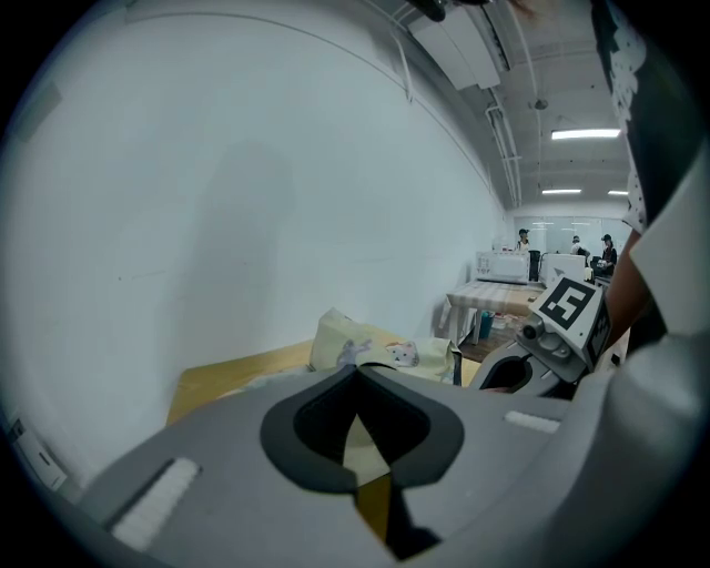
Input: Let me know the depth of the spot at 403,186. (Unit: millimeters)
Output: 710
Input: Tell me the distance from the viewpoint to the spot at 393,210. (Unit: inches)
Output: 26.7
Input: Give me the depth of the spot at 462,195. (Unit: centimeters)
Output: 119.8
